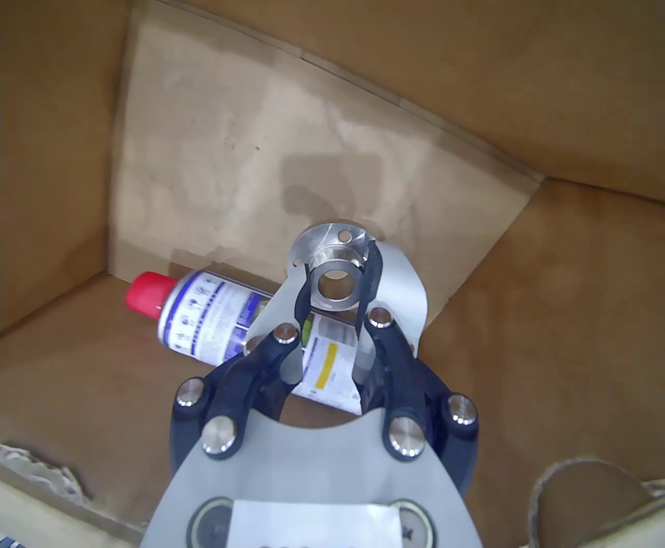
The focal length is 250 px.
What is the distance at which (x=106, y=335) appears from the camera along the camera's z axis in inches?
6.72

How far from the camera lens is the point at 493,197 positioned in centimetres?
16.4

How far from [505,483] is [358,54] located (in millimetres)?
211

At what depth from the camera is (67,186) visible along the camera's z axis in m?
0.15

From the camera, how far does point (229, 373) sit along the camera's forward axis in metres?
0.07

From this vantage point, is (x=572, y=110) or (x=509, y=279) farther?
(x=509, y=279)

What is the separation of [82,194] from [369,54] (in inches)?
8.12

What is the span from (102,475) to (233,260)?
148 millimetres

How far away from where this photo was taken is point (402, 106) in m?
0.15

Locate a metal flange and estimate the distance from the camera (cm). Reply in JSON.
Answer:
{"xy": [317, 242], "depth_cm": 12.8}

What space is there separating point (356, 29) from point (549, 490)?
7.76 inches

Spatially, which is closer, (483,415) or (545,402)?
(545,402)

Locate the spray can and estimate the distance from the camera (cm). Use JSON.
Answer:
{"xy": [207, 317], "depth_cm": 15.6}

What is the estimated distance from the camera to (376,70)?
4.64 inches

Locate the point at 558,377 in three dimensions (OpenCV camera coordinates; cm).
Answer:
(10.5, 5.2, 10.4)

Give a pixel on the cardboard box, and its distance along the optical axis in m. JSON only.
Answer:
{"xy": [469, 74], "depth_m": 0.080}

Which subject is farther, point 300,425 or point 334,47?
point 300,425

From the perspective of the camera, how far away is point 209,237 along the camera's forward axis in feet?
0.64

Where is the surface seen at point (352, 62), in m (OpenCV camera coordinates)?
(0.012, -0.103, 0.121)

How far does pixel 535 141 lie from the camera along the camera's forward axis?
0.351ft
